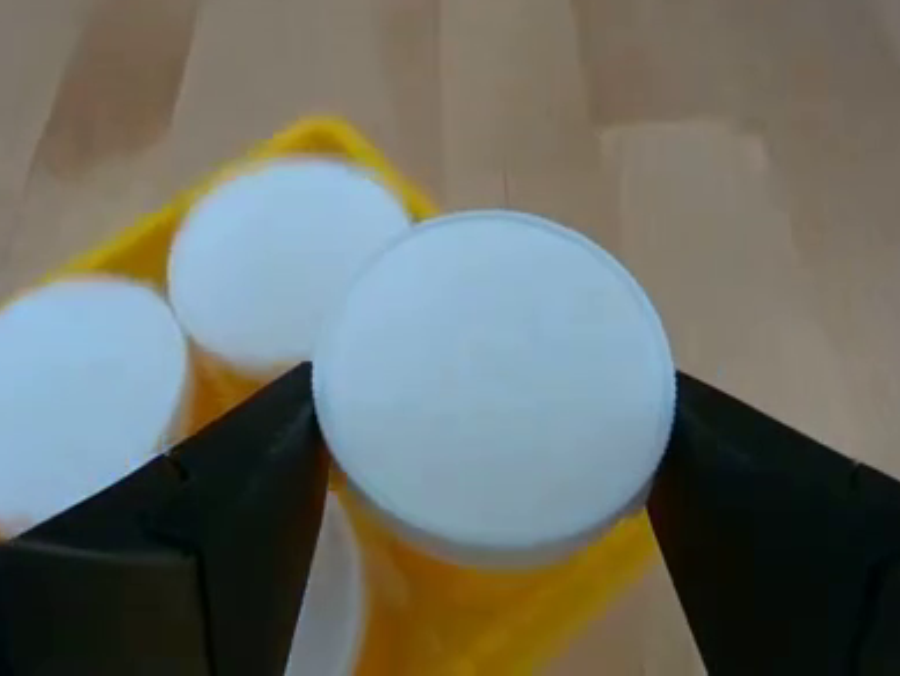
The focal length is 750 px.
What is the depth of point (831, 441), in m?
0.170
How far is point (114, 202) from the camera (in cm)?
23.8
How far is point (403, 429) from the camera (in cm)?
8.9
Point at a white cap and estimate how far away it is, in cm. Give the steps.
Position in the image: (493, 376)
Opposite edges: (394, 244), (600, 532)
Apparent span = √((600 − 394)² + (532 − 244)²) = 354 px
Physical span ≈ 4.3 cm
Depth = focal length × physical span ÷ apparent span = 750 × 4.3 ÷ 354 = 9.1 cm
